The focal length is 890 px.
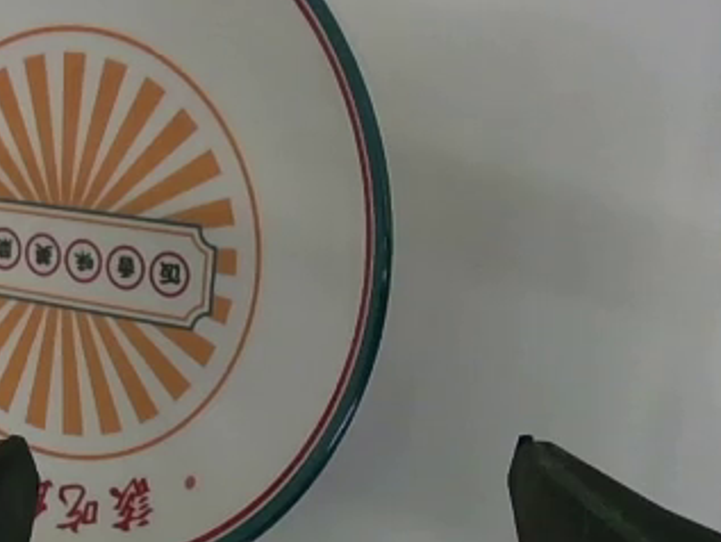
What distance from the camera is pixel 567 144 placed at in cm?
21.7

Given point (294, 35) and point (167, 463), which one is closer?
point (294, 35)

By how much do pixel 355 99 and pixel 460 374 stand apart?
73 millimetres

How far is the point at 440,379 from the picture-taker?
0.230 m

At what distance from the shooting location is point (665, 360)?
214 millimetres

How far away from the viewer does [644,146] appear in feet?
0.697

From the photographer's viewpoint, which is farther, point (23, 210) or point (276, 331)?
point (23, 210)

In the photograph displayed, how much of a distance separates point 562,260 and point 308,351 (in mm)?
68

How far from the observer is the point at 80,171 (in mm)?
251

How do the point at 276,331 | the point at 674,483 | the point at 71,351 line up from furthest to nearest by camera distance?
the point at 71,351, the point at 276,331, the point at 674,483

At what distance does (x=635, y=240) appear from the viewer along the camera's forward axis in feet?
0.702

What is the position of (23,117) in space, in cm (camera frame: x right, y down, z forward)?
(-9.7, -4.4, 25.5)

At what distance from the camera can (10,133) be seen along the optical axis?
0.843 feet

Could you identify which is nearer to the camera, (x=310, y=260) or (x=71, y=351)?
(x=310, y=260)

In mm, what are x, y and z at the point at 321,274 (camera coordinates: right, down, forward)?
(-10, 1, 230)

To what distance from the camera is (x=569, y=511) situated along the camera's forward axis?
0.383ft

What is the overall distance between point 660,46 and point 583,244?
47mm

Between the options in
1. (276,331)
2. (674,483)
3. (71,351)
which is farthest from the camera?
(71,351)

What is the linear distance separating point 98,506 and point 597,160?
0.166 m

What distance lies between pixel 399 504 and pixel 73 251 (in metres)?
0.117

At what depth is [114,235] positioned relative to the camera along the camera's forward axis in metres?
0.250

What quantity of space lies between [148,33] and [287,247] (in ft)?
0.224

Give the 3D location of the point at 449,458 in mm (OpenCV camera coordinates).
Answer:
(23, 49, 230)
